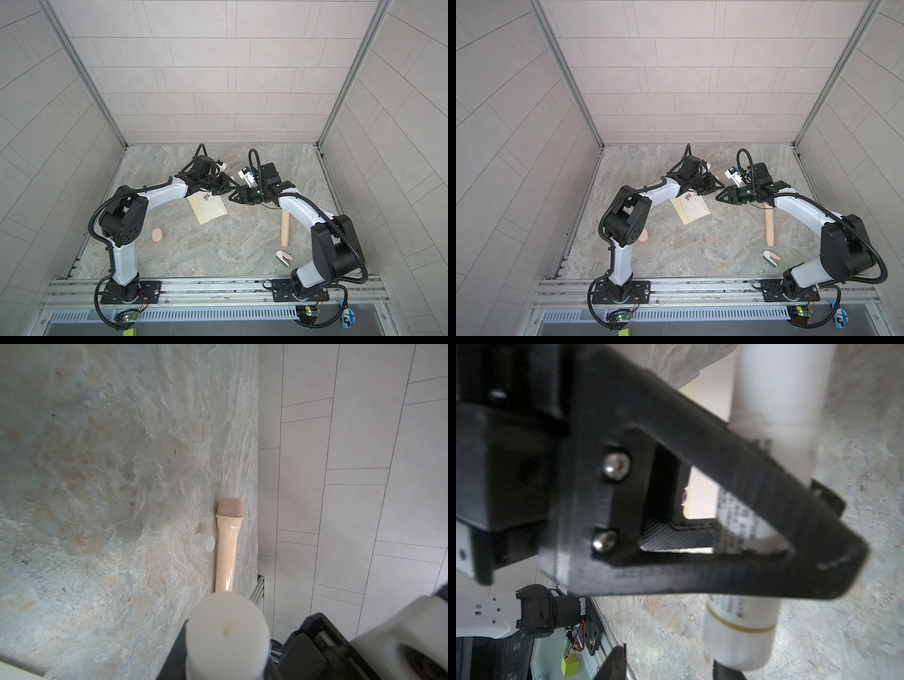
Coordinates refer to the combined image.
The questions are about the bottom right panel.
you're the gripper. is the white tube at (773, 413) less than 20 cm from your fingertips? Yes
